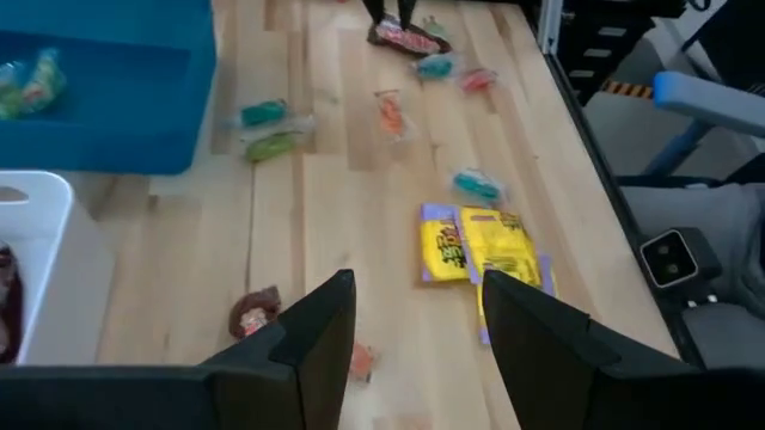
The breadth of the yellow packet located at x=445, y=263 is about 3 cm.
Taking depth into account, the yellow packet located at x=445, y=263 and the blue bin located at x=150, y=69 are 36 cm apart.
